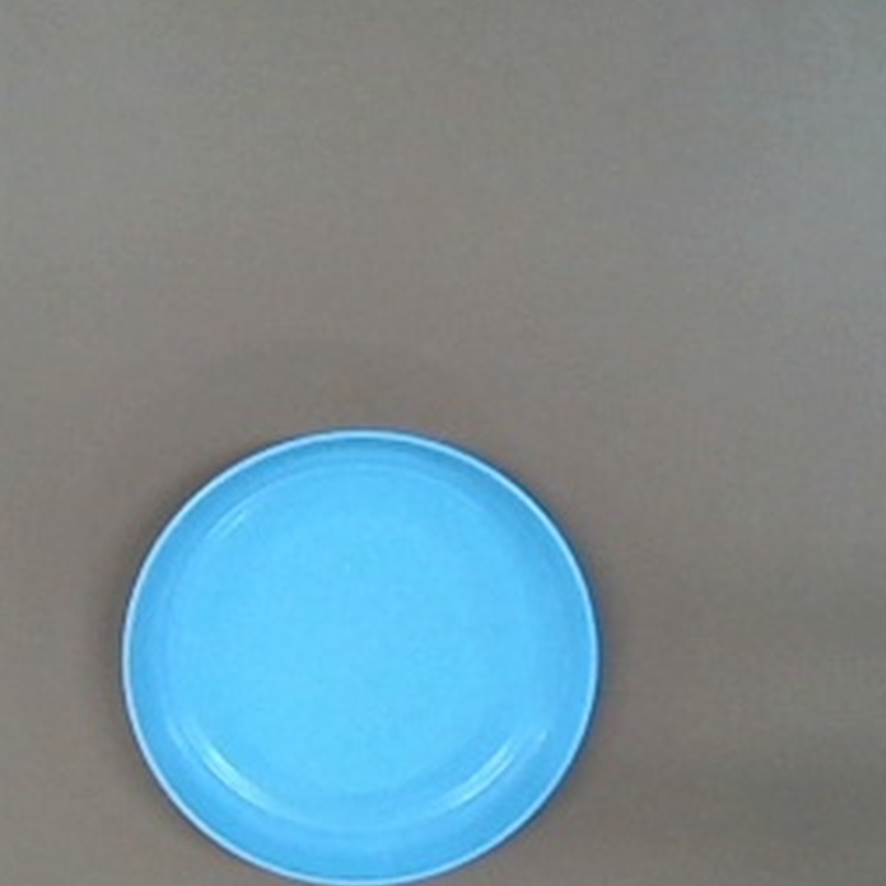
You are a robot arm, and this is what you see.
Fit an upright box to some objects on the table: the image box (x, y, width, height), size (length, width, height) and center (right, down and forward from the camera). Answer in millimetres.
blue plate: [123, 431, 476, 455], [194, 192, 19], [-35, 94, 579] mm

